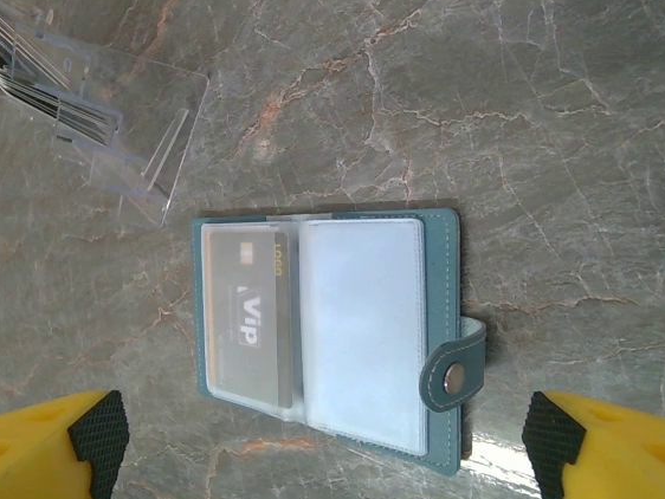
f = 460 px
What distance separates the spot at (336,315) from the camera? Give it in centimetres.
Roughly 20.5 centimetres

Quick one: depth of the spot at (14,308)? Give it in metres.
Roughly 0.449 metres

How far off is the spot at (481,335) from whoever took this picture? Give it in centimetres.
Roughly 16.9 centimetres

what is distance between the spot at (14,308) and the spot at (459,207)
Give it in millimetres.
Roughly 459 millimetres

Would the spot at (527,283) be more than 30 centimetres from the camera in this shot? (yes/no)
No

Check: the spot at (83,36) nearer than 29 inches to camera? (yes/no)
Yes

